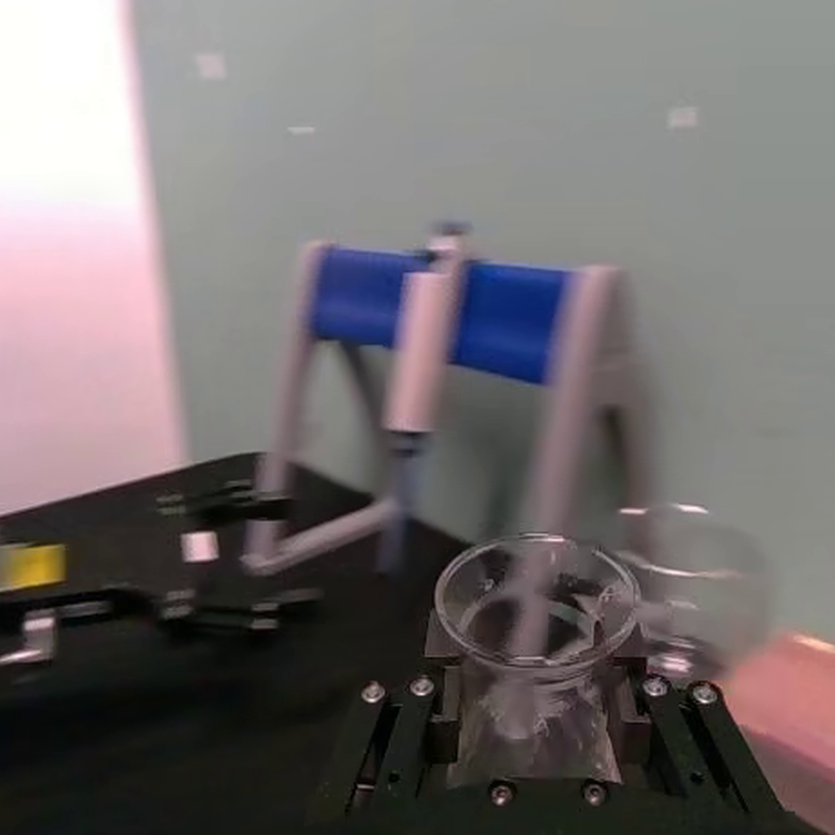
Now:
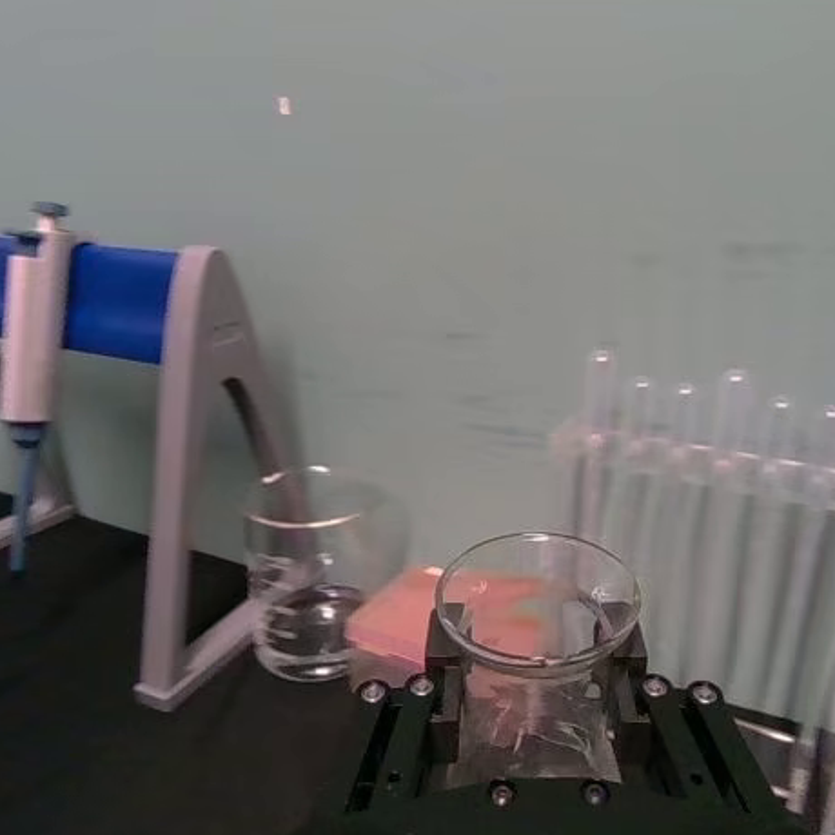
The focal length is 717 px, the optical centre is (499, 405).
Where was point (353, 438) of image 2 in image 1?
[717, 477]
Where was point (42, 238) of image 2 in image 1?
[444, 256]
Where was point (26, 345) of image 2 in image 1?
[418, 358]
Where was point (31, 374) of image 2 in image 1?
[421, 386]
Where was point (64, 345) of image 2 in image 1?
[453, 360]
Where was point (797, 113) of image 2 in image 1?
out of view
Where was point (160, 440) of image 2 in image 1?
[539, 462]
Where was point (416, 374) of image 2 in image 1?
[807, 415]
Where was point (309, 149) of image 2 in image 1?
[705, 165]
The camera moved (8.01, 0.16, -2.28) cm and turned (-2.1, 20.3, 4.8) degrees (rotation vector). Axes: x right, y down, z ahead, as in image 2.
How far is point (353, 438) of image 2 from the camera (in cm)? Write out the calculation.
Same point in image 1: (717, 477)
Lens distortion: small
With the camera's turn undone = (717, 477) rotated by (2.1, -20.3, -4.8) degrees = (460, 441)
Shift in x = 460 − 353 = 107 px
Pixels from centre = 460 − 499 = -39 px
Depth = (focal length × move right − pixels from centre × move ahead) ÷ shift = (717 × 8.01 − (-39) × (-2.28)) ÷ 107 = (5743.17 − 88.92) ÷ 107 = 5654.25 ÷ 107 = 52.8 cm
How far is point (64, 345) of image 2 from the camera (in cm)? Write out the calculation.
Same point in image 1: (453, 360)
Lens distortion: small
With the camera's turn undone = (453, 360) rotated by (2.1, -20.3, -4.8) degrees = (175, 344)
Shift in x = 175 − 64 = 111 px
Pixels from centre = 175 − 499 = -324 px
Depth = (focal length × move right − pixels from centre × move ahead) ÷ shift = (717 × 8.01 − (-324) × (-2.28)) ÷ 111 = (5743.17 − 738.72) ÷ 111 = 5004.45 ÷ 111 = 45.1 cm
